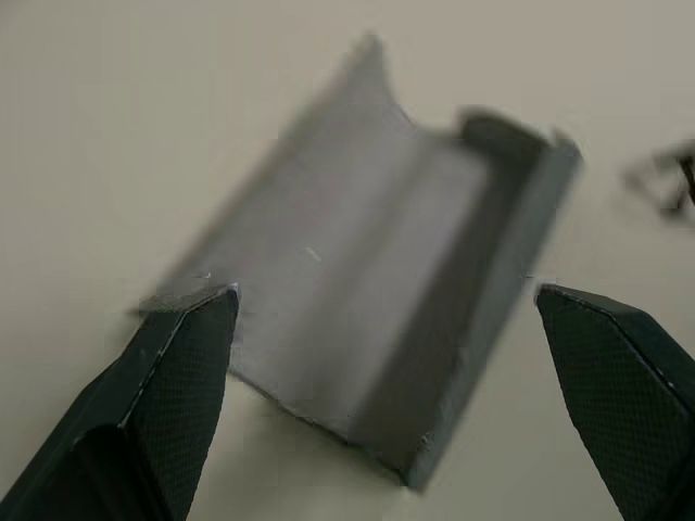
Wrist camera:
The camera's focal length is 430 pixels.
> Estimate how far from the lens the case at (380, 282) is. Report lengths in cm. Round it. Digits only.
18
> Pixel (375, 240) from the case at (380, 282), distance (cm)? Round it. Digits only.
2
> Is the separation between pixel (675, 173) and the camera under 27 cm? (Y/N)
Y.
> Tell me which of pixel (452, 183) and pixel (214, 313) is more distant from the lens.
pixel (452, 183)
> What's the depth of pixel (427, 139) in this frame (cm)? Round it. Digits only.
21
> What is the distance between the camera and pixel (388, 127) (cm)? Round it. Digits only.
21
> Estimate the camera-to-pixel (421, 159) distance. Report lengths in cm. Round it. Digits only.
21
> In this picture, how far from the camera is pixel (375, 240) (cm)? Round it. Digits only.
19
